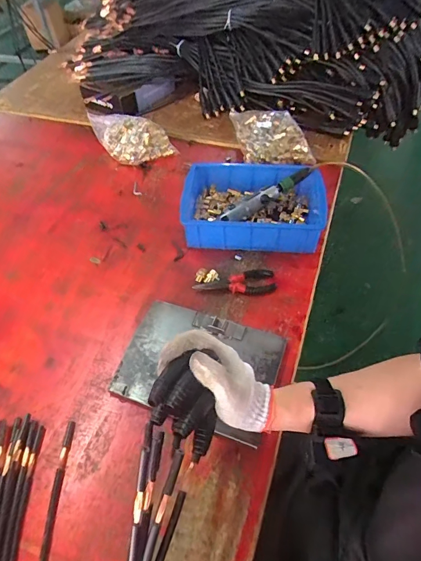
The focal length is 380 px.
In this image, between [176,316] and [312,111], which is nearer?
[176,316]

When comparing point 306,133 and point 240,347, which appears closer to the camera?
point 240,347

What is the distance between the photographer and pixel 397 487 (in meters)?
0.378

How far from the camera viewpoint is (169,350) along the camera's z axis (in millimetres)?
440

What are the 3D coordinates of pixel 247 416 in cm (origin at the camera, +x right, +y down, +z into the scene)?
(4.3, 15.7, 43.5)

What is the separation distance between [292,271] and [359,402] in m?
0.348

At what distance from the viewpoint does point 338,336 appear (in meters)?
1.493

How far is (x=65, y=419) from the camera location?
1.965 ft

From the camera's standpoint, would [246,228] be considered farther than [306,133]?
No

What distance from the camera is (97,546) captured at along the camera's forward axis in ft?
1.615

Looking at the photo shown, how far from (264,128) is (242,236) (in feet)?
1.359

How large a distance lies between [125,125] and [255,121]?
0.359m

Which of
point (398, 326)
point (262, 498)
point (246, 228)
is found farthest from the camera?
point (398, 326)

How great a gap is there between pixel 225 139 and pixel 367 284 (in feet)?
3.223

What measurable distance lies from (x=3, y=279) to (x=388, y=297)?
1.506m

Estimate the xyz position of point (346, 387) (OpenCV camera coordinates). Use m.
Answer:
(0.166, 0.131, 0.464)

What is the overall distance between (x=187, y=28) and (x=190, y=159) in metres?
0.453

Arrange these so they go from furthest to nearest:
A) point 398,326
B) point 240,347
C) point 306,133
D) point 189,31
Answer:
point 398,326
point 189,31
point 306,133
point 240,347

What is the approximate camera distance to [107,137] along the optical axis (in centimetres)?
104.8

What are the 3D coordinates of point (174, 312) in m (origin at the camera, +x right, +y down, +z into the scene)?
(-0.067, 0.060, 0.704)

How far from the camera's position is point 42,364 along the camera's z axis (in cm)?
66.3

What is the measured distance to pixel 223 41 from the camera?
1.165 metres

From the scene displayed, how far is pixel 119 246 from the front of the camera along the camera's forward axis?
0.835 meters
